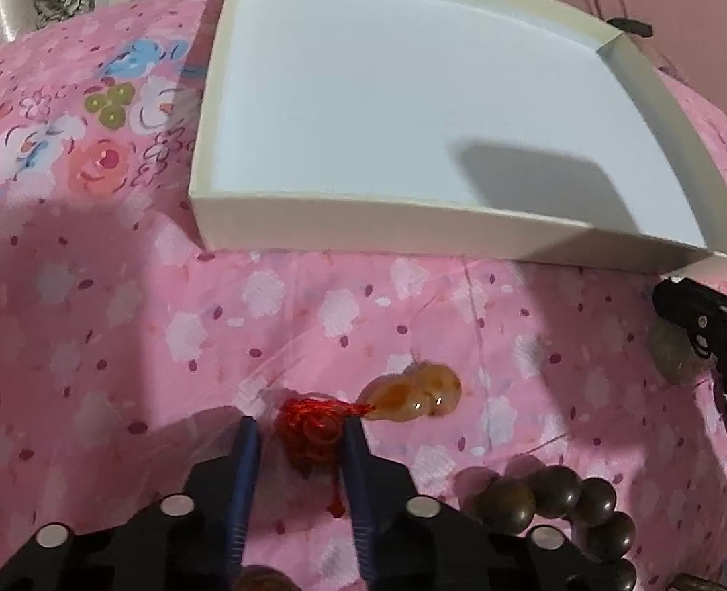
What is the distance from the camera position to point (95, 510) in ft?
0.303

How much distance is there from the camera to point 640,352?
0.164m

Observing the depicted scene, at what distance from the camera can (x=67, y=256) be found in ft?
0.408

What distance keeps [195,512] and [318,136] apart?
155 mm

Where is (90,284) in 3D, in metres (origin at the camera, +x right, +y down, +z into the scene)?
(-0.094, -0.005, 0.122)

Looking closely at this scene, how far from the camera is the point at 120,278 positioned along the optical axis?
0.126 m

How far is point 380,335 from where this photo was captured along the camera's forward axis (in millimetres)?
141

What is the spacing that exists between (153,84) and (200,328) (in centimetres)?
12.5

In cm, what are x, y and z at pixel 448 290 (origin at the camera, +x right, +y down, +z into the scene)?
(3.2, -0.2, 15.4)

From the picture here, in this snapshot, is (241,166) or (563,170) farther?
(563,170)

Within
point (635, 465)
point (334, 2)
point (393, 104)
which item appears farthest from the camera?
point (334, 2)

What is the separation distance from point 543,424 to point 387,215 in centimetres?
9.4

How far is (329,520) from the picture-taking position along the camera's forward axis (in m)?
0.112

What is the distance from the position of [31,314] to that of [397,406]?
0.131 m

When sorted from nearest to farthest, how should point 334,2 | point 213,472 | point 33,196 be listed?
point 213,472
point 33,196
point 334,2

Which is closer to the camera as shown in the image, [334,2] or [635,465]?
[635,465]

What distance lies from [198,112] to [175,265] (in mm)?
82

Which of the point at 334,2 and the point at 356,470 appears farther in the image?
the point at 334,2

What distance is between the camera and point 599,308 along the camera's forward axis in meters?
0.167

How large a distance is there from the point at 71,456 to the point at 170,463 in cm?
3.4

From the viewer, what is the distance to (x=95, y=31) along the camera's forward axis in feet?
0.615

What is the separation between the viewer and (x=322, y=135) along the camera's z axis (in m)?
0.174

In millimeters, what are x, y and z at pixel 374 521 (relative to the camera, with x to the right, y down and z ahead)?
(3, 43, 71)
